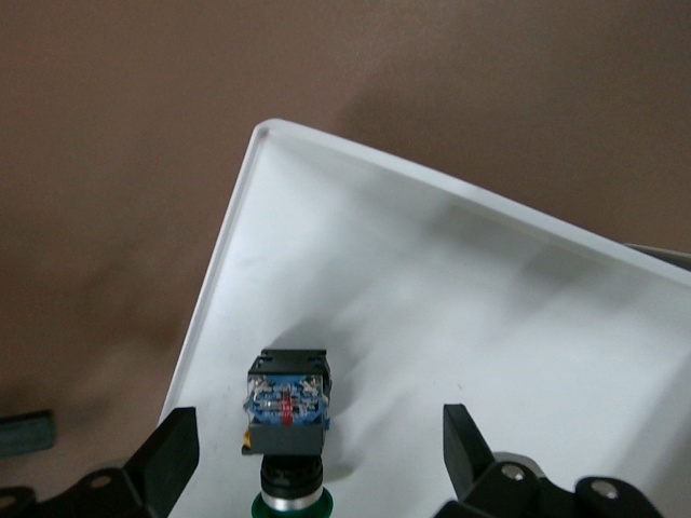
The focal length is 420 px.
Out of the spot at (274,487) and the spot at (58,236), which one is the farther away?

spot at (58,236)

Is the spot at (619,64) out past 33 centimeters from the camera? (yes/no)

no

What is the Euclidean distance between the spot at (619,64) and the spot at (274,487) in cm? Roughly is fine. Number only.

31

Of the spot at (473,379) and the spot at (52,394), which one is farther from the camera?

spot at (52,394)

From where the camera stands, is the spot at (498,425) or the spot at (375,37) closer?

spot at (498,425)

